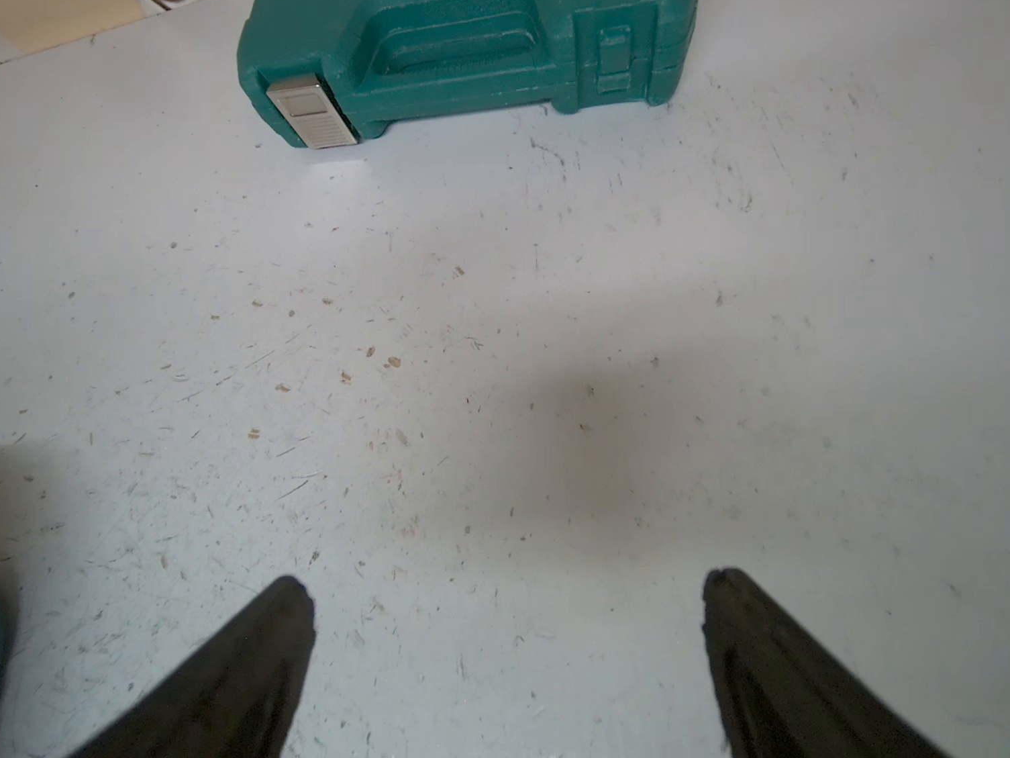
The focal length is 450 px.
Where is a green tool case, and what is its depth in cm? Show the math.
Location: (379, 37)
Opposite edges: (238, 50), (686, 50)
Size in the image = 686 − 238 = 448 px
True size ≈ 23.7 cm
Distance = focal length × true size ÷ size in the image = 450 × 23.7 ÷ 448 = 23.8 cm
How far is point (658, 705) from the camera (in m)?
0.163
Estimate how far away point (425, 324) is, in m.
0.233
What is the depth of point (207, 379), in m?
0.245
